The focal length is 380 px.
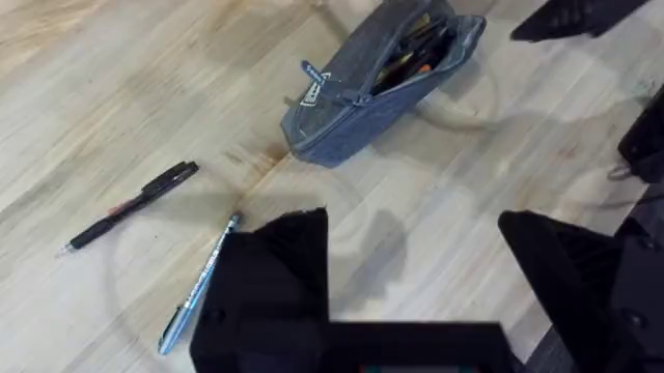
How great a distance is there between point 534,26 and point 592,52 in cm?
28.9

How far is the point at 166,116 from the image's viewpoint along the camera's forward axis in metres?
0.371

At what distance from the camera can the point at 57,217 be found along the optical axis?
0.341m

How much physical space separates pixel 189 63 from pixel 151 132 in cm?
7.9

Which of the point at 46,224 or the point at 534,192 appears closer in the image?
the point at 46,224

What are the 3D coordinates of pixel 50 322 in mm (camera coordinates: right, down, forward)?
(-245, 116, 331)

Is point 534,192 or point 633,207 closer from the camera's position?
point 534,192

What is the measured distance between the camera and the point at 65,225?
1.121ft

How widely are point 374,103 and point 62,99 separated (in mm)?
288

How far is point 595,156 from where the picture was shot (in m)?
0.483

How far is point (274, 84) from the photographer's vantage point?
398 mm

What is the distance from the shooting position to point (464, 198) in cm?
43.5

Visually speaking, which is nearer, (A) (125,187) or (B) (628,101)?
(A) (125,187)

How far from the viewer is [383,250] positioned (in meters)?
0.407

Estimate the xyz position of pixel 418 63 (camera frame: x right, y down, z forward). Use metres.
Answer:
(0.094, -0.133, 0.398)

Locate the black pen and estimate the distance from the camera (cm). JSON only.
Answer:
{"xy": [136, 205], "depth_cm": 34.9}

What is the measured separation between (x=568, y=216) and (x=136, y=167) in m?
0.492

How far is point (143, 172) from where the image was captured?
0.361 m
